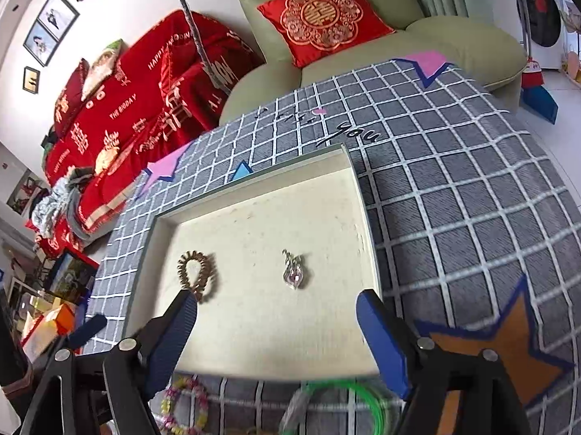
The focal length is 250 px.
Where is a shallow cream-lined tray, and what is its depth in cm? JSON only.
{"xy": [256, 328], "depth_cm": 21.2}
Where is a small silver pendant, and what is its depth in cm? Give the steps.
Location: (292, 276)
Endpoints: (292, 254), (293, 288)
Apparent size = sqrt((293 - 292)^2 + (288 - 254)^2) = 34 px
Actual size ≈ 3.1 cm
Depth = focal length * actual size / apparent size = 250 * 3.1 / 34 = 22.8 cm
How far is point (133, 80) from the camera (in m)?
1.222
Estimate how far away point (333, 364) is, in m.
0.166
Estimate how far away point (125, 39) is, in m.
1.165
